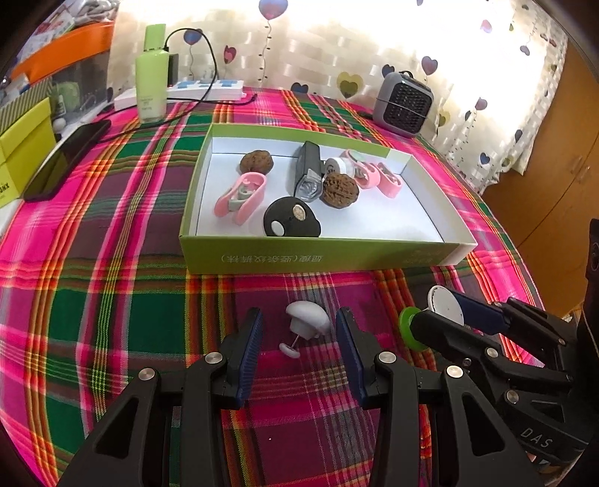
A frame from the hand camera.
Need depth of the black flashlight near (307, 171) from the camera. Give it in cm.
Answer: 17.7 cm
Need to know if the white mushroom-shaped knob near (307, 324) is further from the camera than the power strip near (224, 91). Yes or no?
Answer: No
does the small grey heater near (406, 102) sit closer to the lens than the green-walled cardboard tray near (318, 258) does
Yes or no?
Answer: No
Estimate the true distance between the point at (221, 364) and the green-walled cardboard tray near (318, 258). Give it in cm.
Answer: 8.5 cm
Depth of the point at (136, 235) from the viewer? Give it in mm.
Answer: 138 mm
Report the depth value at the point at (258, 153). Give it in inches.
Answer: 7.2 in
